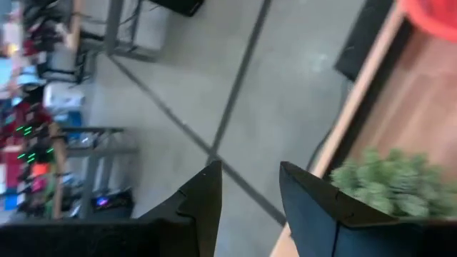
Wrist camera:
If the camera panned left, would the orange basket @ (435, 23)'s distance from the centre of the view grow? yes
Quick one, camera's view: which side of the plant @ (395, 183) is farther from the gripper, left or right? right
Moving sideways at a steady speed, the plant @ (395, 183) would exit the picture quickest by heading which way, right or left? right
